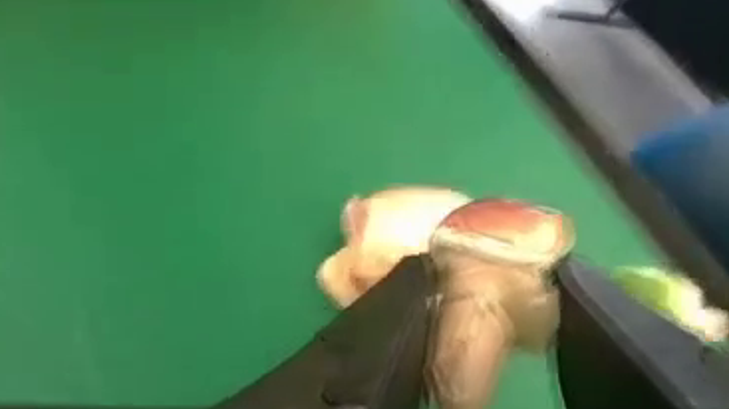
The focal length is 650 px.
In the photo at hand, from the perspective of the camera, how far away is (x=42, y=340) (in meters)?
0.127

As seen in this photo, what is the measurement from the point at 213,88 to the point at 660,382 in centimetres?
14.4

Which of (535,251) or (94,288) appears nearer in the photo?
(535,251)

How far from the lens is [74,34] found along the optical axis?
174 millimetres

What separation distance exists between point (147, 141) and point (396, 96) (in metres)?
0.074

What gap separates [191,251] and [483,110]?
10.4cm

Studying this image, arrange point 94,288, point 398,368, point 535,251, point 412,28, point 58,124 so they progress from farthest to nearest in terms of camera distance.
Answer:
1. point 412,28
2. point 58,124
3. point 94,288
4. point 535,251
5. point 398,368

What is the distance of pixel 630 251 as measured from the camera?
185mm

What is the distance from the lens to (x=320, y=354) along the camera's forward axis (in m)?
0.069

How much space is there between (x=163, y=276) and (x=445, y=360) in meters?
0.071

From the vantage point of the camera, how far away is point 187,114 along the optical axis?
0.169 m

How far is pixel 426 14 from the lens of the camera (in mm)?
227

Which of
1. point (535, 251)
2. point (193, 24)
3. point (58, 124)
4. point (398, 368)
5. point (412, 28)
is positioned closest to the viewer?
point (398, 368)

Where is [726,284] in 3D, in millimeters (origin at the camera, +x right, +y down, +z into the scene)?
(110, 25, 187)

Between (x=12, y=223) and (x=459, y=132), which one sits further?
(x=459, y=132)

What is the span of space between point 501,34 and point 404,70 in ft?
0.169

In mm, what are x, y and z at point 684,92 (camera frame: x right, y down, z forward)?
(934, -327, 1778)

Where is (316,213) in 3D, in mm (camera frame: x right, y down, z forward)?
(-11, 2, 161)

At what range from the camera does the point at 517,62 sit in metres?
0.225

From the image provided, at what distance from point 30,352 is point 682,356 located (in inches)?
4.38

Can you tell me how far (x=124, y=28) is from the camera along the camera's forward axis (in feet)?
0.593

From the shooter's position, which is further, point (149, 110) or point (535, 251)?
point (149, 110)

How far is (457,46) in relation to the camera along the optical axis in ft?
0.725
